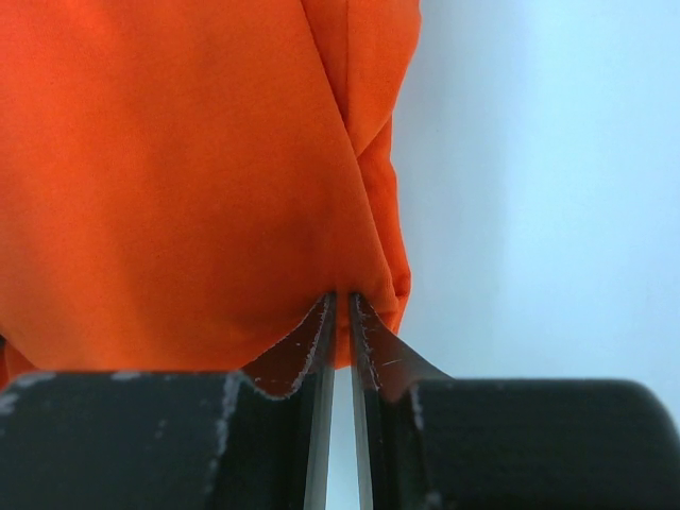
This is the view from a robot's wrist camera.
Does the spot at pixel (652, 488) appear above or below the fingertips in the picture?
The spot at pixel (652, 488) appears below the fingertips in the picture.
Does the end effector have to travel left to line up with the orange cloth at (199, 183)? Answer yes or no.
Yes.
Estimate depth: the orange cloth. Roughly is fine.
Close to 14 cm.
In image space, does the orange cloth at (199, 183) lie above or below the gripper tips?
The orange cloth at (199, 183) appears above the gripper tips in the image.
